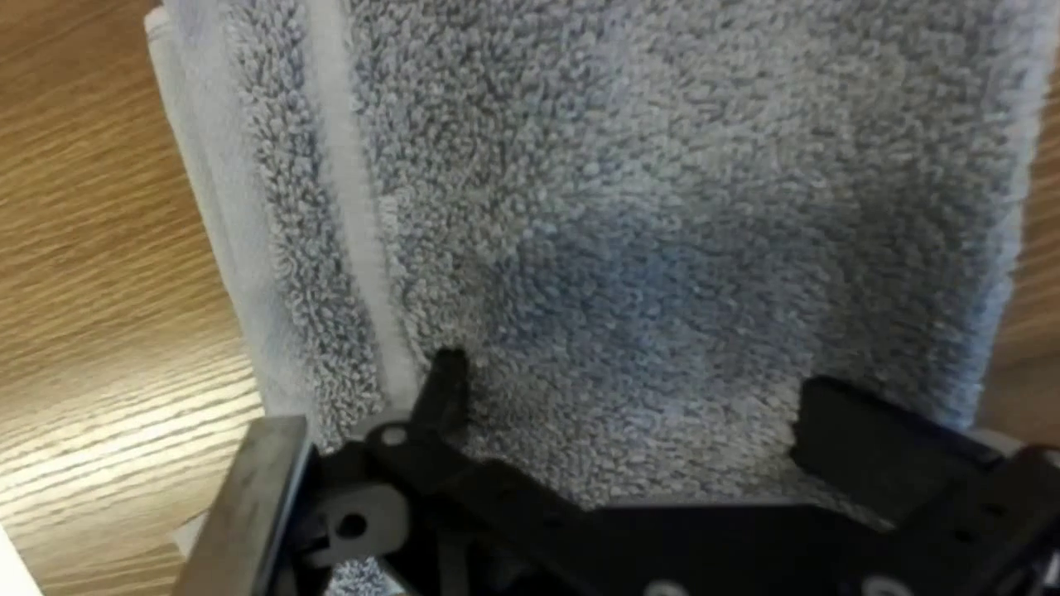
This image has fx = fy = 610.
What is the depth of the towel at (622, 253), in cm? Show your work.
Physical size ≈ 17.7 cm
Opposite edges: (218, 253), (1015, 253)
Size in pixels = 1015 - 218 = 797 px
Depth = focal length × physical size / size in pixels = 610 × 17.7 / 797 = 13.5 cm
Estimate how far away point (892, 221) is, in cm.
12.6
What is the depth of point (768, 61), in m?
0.122
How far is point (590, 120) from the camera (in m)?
0.128
